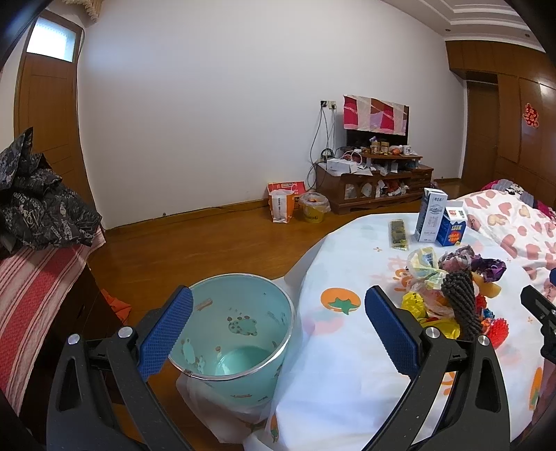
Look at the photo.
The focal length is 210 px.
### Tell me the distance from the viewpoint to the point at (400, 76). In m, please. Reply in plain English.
Roughly 1.87 m from the viewpoint.

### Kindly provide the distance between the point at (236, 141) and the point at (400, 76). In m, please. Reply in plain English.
Close to 2.25 m.

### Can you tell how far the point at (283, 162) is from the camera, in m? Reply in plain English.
Its depth is about 2.08 m.

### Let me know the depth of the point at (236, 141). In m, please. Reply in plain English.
Around 1.86 m.

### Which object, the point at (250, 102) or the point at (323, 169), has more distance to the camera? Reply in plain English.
Probably the point at (323, 169).

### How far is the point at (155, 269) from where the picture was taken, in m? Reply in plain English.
Roughly 1.35 m from the viewpoint.

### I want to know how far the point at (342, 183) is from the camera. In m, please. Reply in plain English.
It's 1.83 m away.

